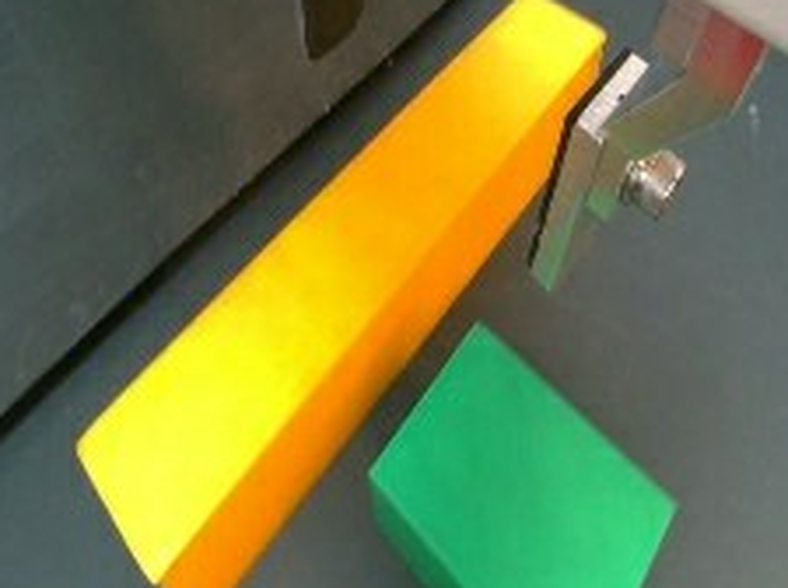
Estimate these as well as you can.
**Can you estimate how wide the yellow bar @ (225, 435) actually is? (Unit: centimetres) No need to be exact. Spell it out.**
Five centimetres

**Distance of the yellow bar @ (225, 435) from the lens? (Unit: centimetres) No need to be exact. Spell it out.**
Thirteen centimetres

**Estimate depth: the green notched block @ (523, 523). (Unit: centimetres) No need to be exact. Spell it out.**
Thirteen centimetres

